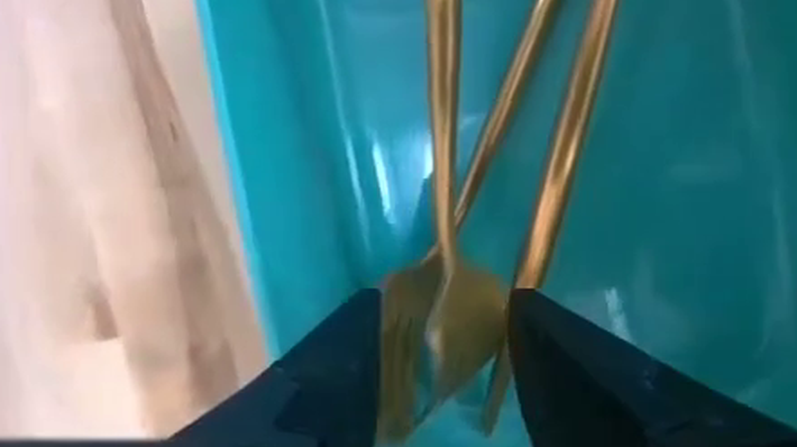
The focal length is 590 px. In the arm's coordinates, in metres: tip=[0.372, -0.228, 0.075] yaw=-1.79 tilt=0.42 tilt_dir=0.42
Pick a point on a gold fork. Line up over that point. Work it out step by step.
Gold fork: pixel (559, 188)
Spot straight below the gripper: (481, 298)
Gap right in the picture ≈ 0.017 m
Gap up in the picture ≈ 0.026 m
Picture right, in the arm's axes = (cos(yaw), sin(yaw)) = (cos(-1.79), sin(-1.79)) = (-0.217, -0.976)
Picture up, in the arm's axes = (-sin(yaw), cos(yaw)) = (0.976, -0.217)
Move = gap right × picture right + gap up × picture up = 0.017 × (-0.217, -0.976) + 0.026 × (0.976, -0.217) = (0.022, -0.022) m
New position = tip + move = (0.372, -0.228) + (0.022, -0.022) = (0.394, -0.250) m
Length of the move = √(0.022² + (-0.022)²) = 0.031 m
Lined up before moving (within 0.02 m)? 0.031 ≥ 0.02, so no
